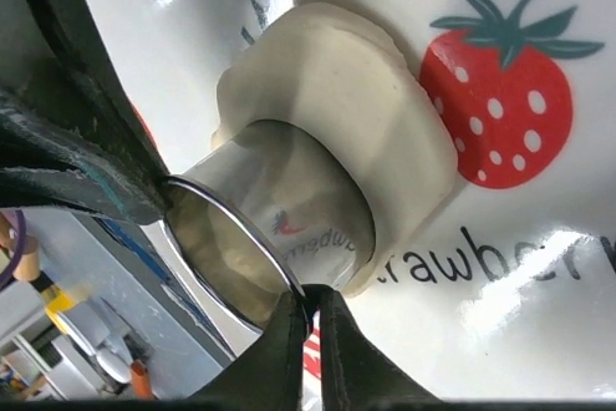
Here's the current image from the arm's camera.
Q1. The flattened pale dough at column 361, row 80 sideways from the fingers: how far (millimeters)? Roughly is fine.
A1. Right: 10 mm

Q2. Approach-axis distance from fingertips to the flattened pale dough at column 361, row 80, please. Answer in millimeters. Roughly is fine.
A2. Around 17 mm

